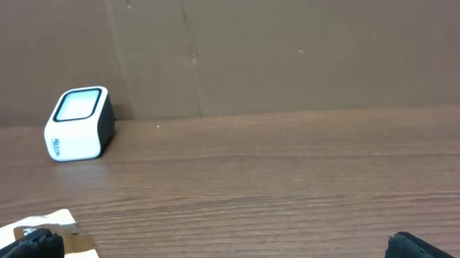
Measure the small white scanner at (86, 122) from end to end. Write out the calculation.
Real size ≈ 11.7 cm
Opposite edges: (45, 127), (115, 120)
Size in pixels = √((115 − 45)² + (127 − 120)²) = 70 px
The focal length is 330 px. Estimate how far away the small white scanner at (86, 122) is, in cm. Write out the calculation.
Depth = focal length × real size / size in pixels = 330 × 11.7 / 70 = 55.2 cm
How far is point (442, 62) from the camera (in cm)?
54.8
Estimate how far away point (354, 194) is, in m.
0.389
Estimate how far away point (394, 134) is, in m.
0.504
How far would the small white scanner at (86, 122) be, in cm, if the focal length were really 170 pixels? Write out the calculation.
Depth = focal length × real size / size in pixels = 170 × 11.7 / 70 = 28.4 cm
